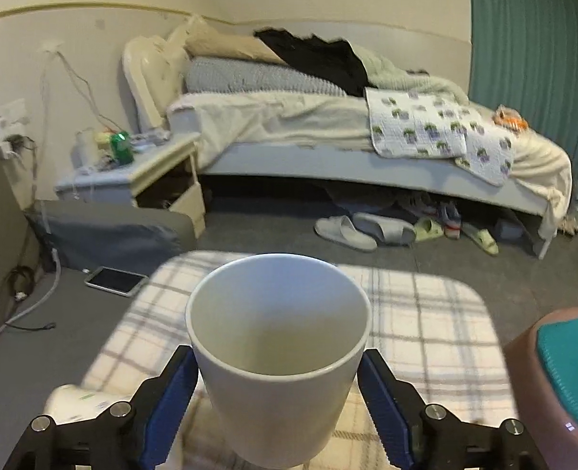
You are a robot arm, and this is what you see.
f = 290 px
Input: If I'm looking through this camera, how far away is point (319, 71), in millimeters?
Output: 1201 mm
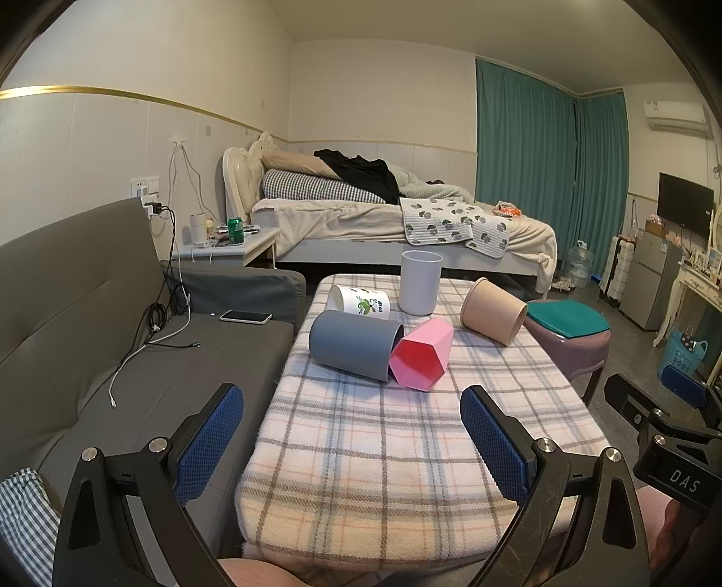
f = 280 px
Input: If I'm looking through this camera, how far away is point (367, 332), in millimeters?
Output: 304 mm
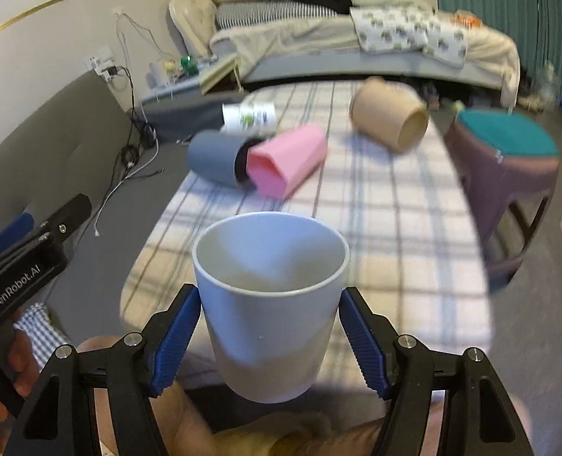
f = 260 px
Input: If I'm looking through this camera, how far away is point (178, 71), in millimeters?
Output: 1129 mm
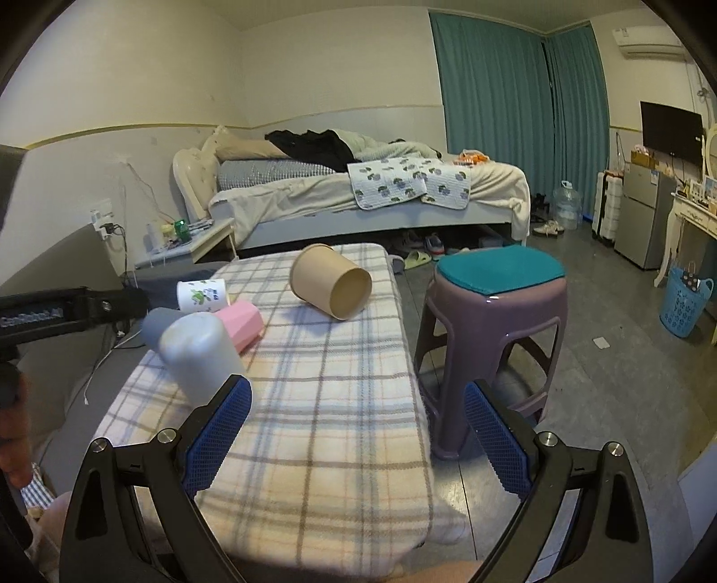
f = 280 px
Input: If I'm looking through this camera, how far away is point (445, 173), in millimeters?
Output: 1368 mm
